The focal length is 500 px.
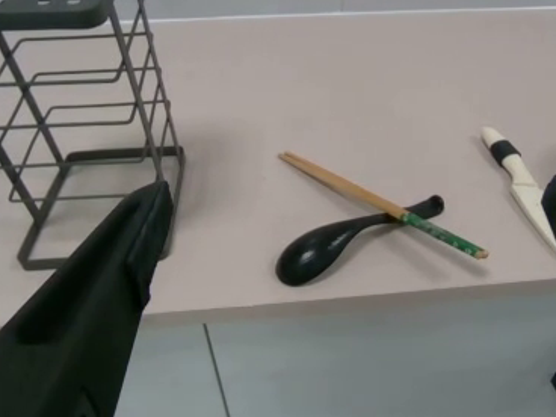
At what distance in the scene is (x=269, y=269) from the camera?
386 mm

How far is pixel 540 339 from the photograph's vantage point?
16.91 inches

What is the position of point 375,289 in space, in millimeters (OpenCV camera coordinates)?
(73, 60, 363)

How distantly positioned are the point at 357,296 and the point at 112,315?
0.926 ft

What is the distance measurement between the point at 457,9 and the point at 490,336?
60.8 centimetres

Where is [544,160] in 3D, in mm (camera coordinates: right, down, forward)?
(267, -48, 475)

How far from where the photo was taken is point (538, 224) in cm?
39.7

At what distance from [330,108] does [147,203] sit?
0.482 meters

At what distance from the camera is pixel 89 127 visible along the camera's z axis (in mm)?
565

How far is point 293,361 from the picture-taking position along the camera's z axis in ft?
1.401

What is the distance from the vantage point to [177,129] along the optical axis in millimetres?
557

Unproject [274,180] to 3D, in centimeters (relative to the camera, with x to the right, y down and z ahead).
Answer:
(-0.3, -2.6, 47.5)

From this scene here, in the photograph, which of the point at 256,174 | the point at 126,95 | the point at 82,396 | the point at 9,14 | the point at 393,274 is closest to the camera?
the point at 82,396

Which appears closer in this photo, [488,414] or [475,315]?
[475,315]

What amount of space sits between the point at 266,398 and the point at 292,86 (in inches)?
14.47

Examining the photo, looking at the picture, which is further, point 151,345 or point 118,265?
point 151,345

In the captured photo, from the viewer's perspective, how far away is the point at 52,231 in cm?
43.8

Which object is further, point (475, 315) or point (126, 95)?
point (126, 95)

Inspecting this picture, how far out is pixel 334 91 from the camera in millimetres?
612

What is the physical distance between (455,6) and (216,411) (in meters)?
0.722

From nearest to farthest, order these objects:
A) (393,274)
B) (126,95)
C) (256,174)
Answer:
(393,274) < (256,174) < (126,95)

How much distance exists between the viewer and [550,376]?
1.578 feet

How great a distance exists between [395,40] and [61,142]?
475mm
